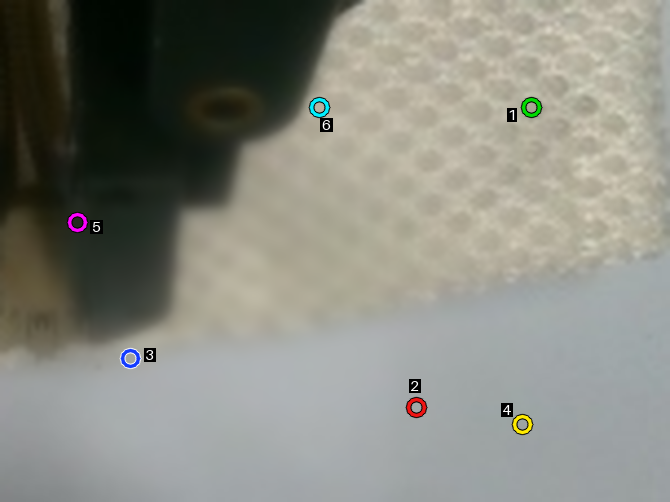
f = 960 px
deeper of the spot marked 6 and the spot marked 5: The spot marked 6
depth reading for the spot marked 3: 13.3cm
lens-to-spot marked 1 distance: 13.1cm
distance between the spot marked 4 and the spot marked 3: 5.8cm
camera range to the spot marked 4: 14.7cm
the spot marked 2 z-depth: 14.3cm
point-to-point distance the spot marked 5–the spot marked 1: 7.4cm
